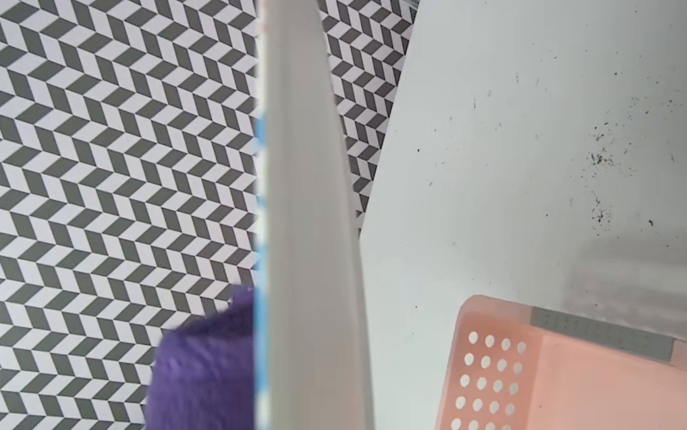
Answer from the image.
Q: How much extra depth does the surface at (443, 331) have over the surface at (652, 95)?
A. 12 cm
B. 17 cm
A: A
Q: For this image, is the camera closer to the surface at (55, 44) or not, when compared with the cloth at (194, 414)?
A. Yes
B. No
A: B
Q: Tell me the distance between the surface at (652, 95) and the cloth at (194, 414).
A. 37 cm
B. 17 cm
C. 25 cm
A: A
